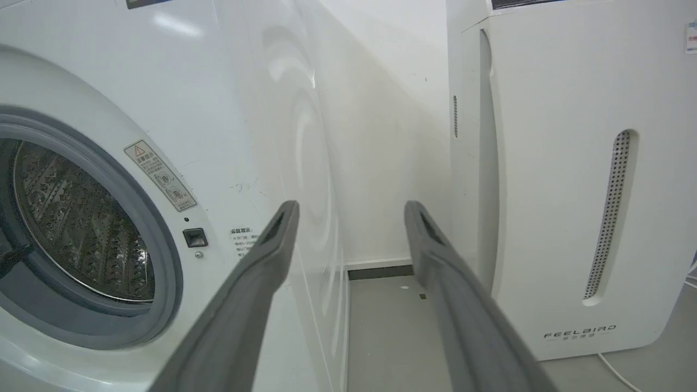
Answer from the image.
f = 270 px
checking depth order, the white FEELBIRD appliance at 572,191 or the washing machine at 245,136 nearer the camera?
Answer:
washing machine
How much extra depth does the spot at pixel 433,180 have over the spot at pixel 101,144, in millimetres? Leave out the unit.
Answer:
515
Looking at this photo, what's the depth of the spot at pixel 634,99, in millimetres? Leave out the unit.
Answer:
350
